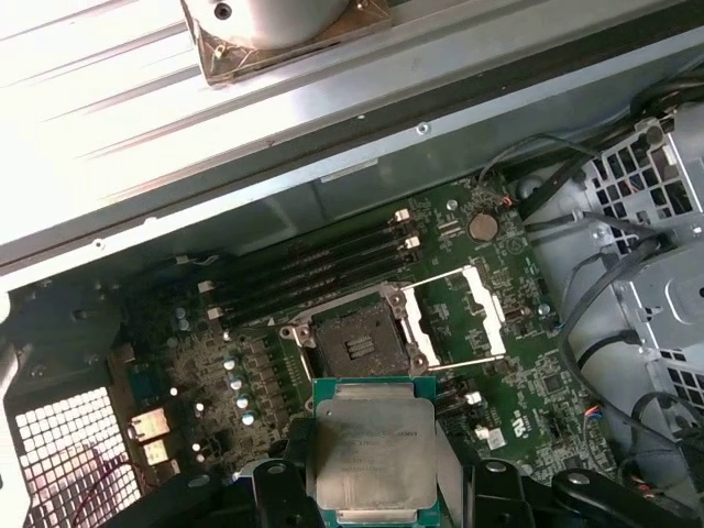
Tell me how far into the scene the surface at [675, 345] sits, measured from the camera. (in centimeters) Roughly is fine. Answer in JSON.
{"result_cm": 23}

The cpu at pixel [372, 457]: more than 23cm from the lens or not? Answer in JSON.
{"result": false}

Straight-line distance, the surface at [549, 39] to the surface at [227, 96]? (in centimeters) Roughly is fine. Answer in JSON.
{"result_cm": 26}

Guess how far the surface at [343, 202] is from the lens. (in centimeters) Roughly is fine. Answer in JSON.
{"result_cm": 28}

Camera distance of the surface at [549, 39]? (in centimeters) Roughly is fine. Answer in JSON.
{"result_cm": 34}

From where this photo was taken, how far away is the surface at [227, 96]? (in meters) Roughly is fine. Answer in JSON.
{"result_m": 0.35}

